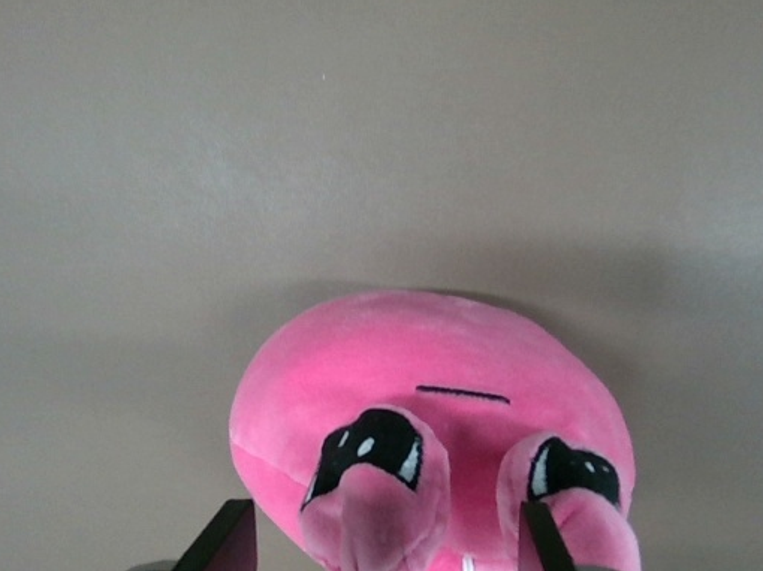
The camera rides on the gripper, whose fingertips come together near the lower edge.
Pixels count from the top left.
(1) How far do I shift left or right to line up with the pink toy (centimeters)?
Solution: right by 0.3 cm
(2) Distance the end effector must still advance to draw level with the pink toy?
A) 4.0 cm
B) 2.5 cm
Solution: B
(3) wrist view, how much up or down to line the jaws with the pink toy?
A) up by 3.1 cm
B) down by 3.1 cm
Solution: A
